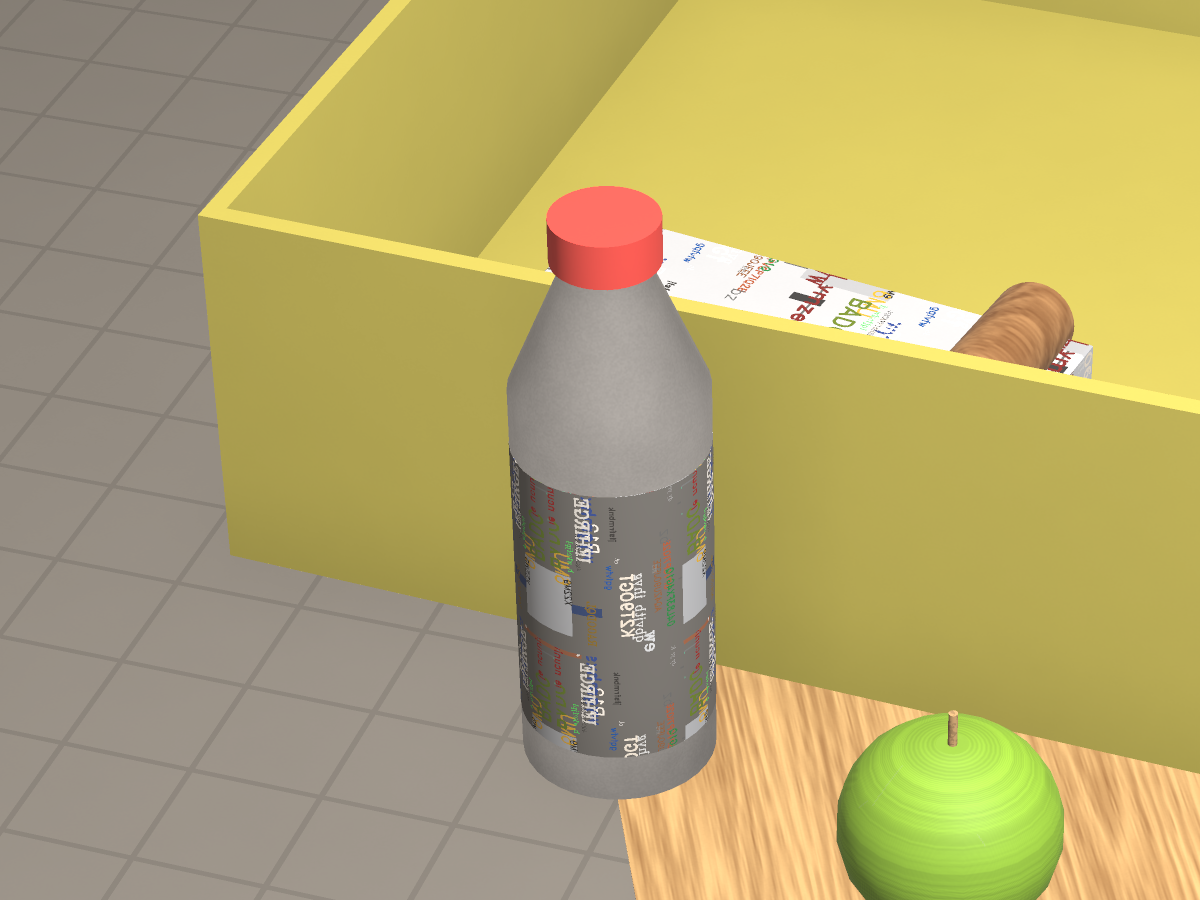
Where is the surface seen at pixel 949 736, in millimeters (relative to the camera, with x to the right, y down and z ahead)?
(90, 74, 1081)

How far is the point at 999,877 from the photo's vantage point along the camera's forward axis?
3.524ft

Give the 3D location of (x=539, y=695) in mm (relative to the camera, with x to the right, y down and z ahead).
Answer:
(-17, 67, 1147)

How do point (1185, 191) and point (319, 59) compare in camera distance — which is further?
point (319, 59)

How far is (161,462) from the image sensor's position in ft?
4.244

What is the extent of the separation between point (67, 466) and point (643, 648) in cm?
24.8

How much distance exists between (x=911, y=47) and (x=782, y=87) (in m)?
0.054

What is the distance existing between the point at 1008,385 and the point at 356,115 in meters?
0.252

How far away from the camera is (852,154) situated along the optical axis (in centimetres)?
142.7

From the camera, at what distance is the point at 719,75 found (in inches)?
58.01

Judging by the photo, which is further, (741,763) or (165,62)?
(165,62)

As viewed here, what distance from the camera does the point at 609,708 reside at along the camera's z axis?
1136mm

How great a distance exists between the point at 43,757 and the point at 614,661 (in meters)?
0.171

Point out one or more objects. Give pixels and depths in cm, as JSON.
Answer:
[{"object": "bottle", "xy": [613, 512], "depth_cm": 109.8}]

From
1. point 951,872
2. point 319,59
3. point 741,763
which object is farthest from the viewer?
point 319,59

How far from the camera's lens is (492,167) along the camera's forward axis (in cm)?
137.6

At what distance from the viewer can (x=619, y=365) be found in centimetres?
108.1

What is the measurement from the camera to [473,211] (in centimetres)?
136.8
